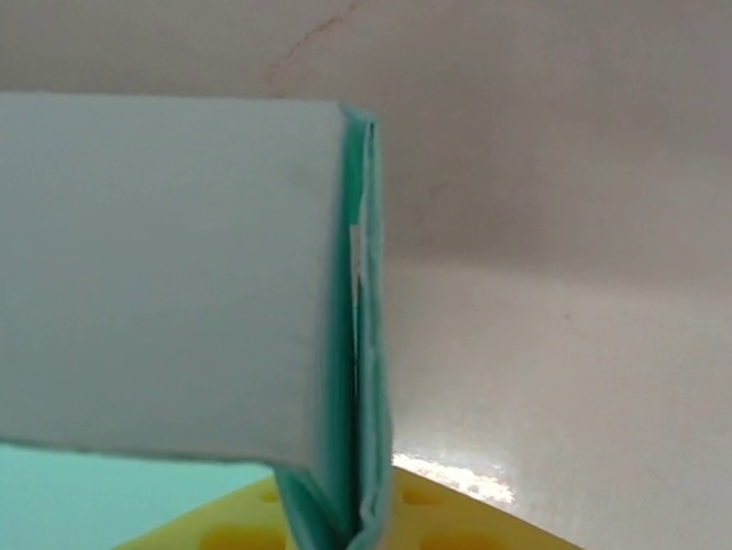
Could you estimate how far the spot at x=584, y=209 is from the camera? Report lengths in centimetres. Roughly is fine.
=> I'd say 12 centimetres.
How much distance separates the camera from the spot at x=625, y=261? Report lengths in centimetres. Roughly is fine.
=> Depth: 12 centimetres.
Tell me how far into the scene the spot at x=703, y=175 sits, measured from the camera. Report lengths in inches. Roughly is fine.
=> Close to 5 inches.
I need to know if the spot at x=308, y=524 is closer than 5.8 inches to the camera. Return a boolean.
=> True
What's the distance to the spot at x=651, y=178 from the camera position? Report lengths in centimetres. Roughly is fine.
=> Looks like 12 centimetres.
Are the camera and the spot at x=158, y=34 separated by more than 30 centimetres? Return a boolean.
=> False
